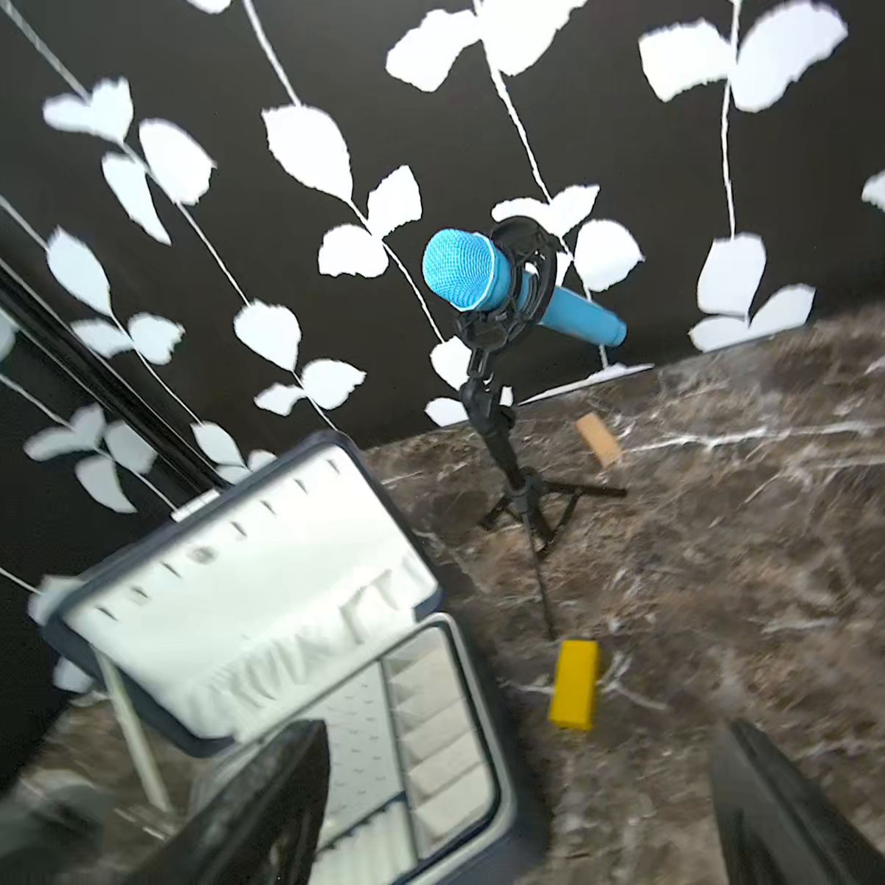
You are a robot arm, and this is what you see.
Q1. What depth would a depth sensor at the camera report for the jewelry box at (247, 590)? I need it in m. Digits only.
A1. 0.366

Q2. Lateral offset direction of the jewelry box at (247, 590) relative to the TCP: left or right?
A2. left

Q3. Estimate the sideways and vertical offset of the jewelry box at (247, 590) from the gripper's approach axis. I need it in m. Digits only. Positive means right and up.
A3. (-0.197, -0.158)

